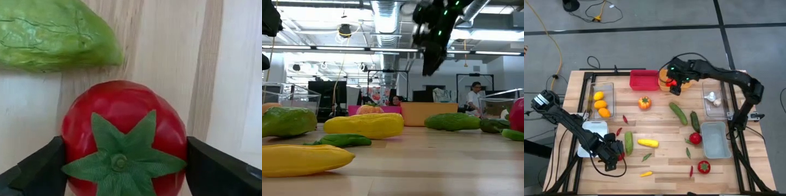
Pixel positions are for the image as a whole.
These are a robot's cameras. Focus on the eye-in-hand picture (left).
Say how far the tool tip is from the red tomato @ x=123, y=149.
approx. 0.9 inches
